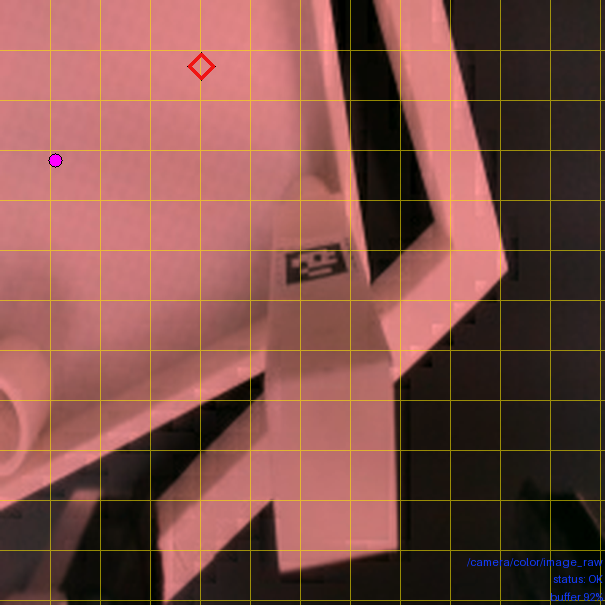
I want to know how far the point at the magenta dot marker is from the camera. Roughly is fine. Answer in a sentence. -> The camera is separated from the point at the magenta dot marker by 0.21 metres.
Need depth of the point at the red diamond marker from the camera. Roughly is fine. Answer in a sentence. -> From the lens, the point at the red diamond marker is about 0.21 metres away.
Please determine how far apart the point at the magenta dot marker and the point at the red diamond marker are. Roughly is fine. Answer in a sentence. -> Measured in 3D, the distance from the point at the magenta dot marker to the point at the red diamond marker is 0.08 metres.
